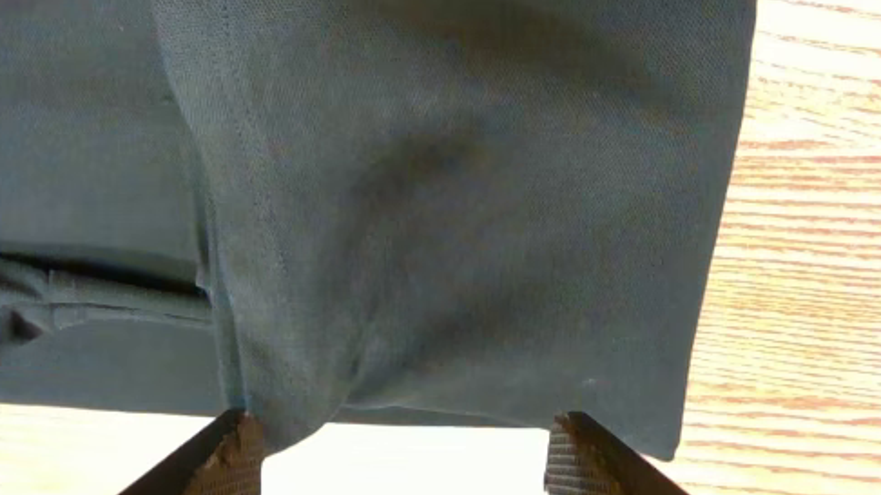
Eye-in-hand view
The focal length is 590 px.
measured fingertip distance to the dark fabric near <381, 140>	113 millimeters
